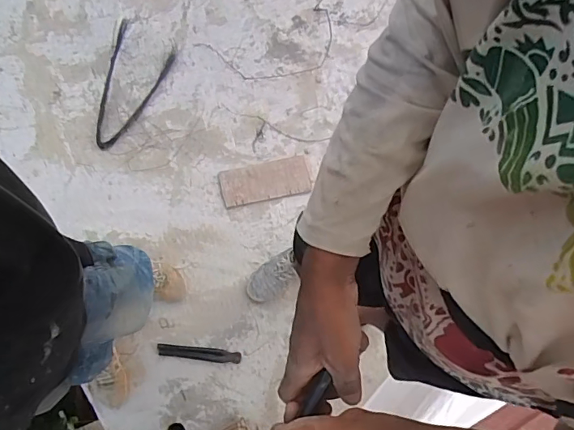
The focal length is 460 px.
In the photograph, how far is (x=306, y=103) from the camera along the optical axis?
5.328 ft

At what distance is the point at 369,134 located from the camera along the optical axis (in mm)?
402

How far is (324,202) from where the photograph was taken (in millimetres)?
413

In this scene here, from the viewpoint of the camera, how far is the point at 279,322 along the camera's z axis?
137.7 centimetres

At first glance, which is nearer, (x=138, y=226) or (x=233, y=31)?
(x=138, y=226)

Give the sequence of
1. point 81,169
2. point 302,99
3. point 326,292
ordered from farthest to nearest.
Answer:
point 302,99 > point 81,169 > point 326,292

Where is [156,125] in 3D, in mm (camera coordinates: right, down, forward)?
(-443, -296, 1527)

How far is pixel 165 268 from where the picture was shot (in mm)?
1381

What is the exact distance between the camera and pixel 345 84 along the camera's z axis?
1652 mm

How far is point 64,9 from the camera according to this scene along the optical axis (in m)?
1.614

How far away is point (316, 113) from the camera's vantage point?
5.310 feet

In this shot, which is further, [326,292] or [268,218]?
[268,218]

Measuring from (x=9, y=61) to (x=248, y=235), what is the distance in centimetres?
101.8

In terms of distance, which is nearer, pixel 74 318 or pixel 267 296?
pixel 74 318

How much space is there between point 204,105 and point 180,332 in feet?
2.488

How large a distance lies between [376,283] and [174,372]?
0.885m

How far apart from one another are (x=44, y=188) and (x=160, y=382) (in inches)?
28.00

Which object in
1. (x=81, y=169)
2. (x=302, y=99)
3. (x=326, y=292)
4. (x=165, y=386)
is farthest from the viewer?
(x=302, y=99)

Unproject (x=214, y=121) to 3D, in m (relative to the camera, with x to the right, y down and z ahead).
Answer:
(-0.249, -0.312, 1.550)

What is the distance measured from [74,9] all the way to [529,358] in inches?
69.38

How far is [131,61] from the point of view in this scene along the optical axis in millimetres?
1599

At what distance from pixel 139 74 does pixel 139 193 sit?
44.2 cm

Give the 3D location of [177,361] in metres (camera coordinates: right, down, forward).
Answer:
(-0.328, 0.440, 1.323)
